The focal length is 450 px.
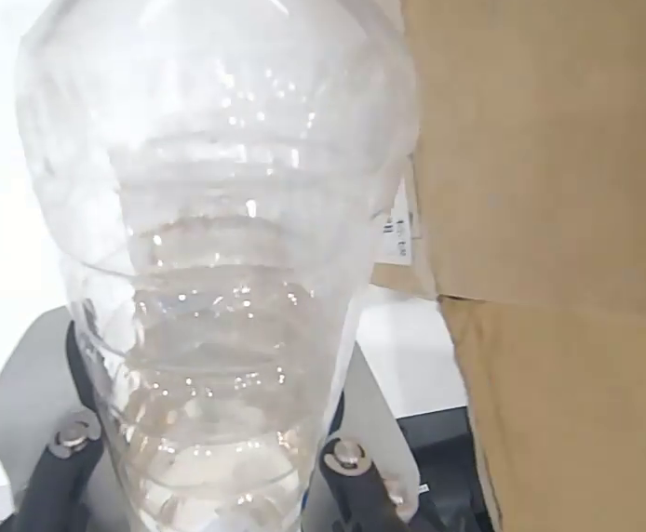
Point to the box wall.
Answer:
(615,130)

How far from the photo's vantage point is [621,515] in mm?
174

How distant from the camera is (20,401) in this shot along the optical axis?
3.39 inches

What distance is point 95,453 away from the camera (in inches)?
3.03

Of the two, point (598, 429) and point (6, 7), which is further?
point (6, 7)

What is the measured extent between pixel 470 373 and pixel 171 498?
12.9cm

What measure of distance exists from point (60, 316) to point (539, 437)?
17.5cm

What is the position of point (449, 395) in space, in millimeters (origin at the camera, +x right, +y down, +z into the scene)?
(102, 105, 377)

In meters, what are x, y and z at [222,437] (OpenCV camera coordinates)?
(-0.020, 0.035, 0.086)

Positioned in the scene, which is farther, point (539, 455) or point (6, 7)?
point (6, 7)

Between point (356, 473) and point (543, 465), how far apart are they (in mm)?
122

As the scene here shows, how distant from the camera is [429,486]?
0.757 meters

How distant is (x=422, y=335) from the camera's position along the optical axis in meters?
0.368

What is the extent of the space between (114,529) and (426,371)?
1.043ft

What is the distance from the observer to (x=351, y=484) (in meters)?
0.083

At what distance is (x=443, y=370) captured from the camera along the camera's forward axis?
14.71 inches

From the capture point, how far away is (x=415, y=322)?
0.366m

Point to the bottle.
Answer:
(215, 205)
